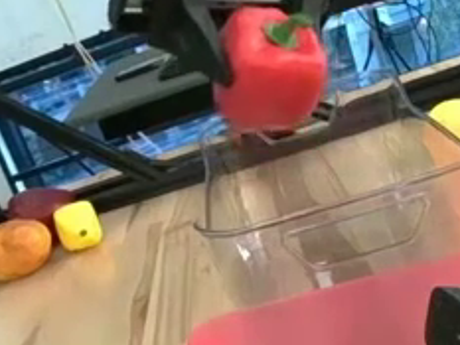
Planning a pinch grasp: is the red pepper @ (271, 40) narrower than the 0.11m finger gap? Yes
